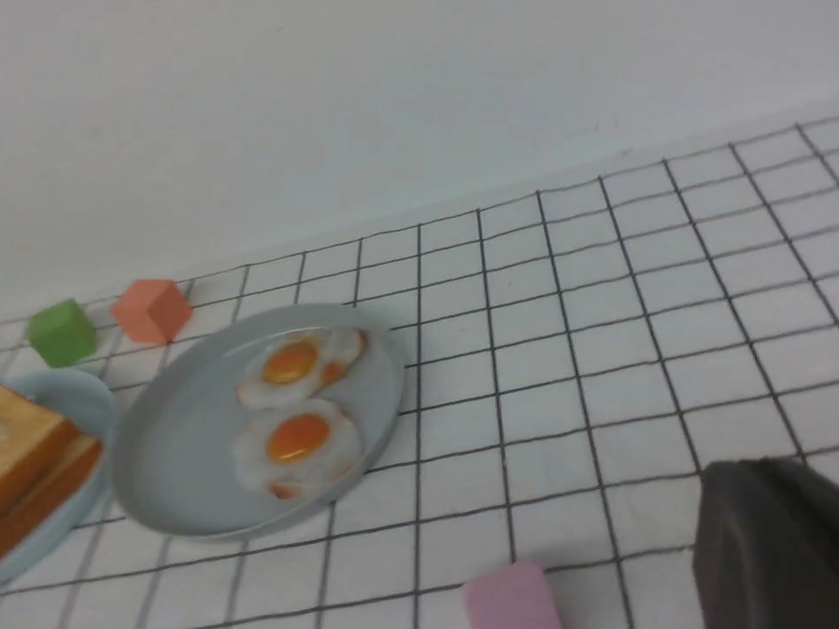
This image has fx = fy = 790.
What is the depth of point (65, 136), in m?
0.589
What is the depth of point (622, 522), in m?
0.384
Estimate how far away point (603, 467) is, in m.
0.411
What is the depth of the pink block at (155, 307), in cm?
60.4
